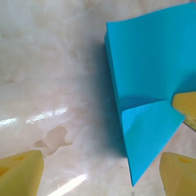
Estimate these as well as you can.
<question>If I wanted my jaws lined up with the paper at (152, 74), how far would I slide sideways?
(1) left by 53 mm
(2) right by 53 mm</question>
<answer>(2) right by 53 mm</answer>
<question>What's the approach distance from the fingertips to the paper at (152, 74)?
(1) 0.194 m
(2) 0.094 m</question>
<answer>(2) 0.094 m</answer>
